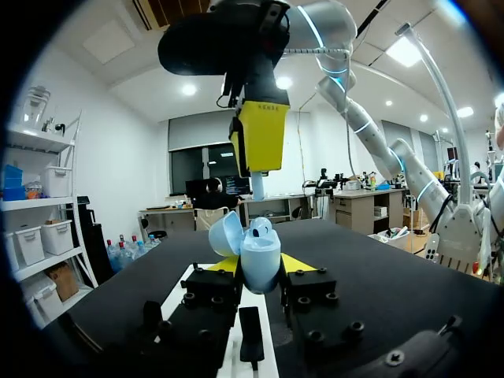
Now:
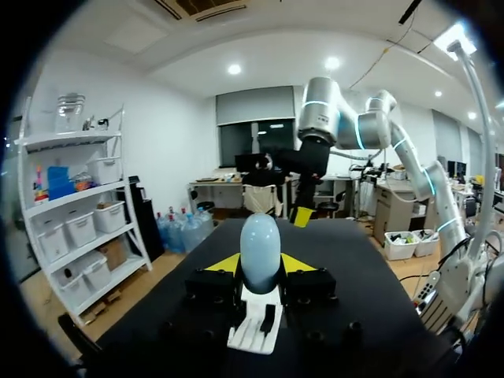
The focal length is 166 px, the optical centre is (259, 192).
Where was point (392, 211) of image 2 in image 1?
[353, 218]
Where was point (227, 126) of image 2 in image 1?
[178, 152]
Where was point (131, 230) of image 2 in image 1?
[80, 255]
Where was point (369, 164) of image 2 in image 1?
[323, 177]
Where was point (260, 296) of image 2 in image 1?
hidden
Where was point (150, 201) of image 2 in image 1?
[99, 225]
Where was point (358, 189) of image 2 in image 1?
[314, 205]
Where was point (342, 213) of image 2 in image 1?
hidden
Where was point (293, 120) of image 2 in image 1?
hidden
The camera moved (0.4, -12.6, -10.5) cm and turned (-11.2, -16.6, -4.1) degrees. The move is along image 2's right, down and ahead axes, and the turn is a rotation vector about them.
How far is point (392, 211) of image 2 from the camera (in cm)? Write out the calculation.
Match in image 1: (353, 218)
Lens distortion: too large to triangulate
Estimated depth ≈ 141.0 cm
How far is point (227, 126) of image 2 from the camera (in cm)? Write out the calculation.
Match in image 1: (178, 152)
Lens distortion: too large to triangulate
Estimated depth ≈ 317.9 cm
